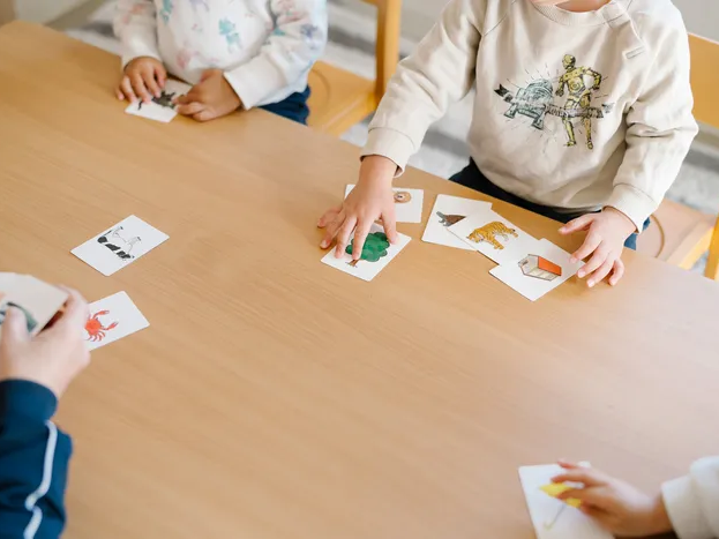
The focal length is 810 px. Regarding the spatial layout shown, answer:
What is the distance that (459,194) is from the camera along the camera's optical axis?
1.41m

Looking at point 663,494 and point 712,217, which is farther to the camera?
point 712,217

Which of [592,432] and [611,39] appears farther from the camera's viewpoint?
[611,39]

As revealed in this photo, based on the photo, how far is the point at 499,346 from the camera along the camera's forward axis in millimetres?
1150

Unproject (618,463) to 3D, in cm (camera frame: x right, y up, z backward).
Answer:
(32, -24, -102)

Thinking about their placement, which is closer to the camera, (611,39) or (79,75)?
(611,39)

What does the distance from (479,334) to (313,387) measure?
0.84ft

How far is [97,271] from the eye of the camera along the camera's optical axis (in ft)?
4.11

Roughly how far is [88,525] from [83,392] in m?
0.20

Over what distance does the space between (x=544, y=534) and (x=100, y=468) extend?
54 cm

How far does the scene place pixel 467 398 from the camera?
1.08 meters

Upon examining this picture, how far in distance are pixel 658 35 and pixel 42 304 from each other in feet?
3.36

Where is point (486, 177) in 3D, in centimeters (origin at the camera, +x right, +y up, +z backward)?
(26, 19, -167)

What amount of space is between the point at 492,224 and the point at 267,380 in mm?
483

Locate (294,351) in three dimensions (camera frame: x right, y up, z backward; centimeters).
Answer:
(-9, -11, -113)

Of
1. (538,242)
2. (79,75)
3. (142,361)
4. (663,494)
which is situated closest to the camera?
(663,494)

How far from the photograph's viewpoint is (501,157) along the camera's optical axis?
1.58m

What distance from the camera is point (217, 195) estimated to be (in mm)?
1384

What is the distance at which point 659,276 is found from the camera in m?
1.26

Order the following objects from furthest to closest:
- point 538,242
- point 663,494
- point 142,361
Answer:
point 538,242
point 142,361
point 663,494

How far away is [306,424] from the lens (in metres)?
1.04

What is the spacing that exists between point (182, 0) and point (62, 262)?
0.74 metres

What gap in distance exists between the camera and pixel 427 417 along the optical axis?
3.48ft
